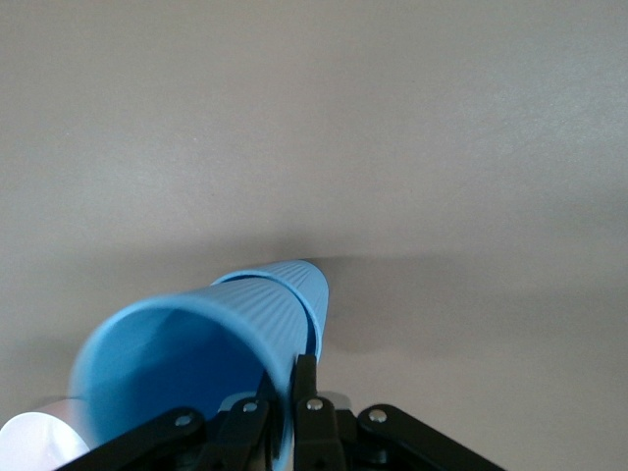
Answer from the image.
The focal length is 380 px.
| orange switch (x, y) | No orange switch in this image |
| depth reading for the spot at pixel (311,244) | 0.320 meters |
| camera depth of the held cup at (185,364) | 0.189 meters |
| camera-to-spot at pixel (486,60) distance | 0.273 meters |
